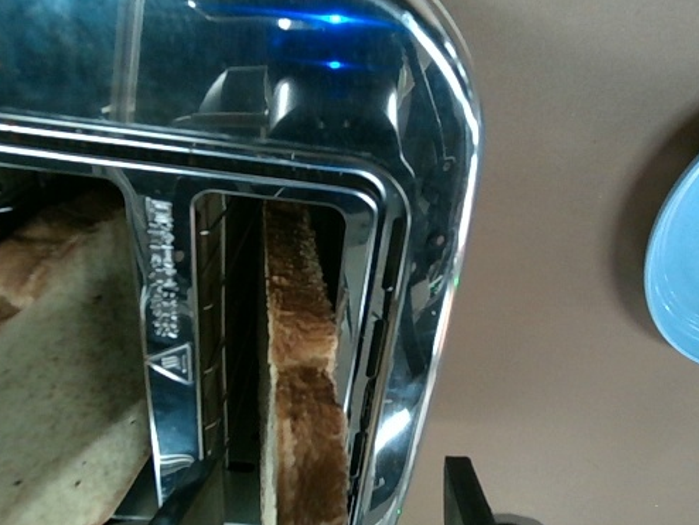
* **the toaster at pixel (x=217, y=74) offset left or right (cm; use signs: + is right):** -2.0
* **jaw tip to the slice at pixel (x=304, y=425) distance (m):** 0.050
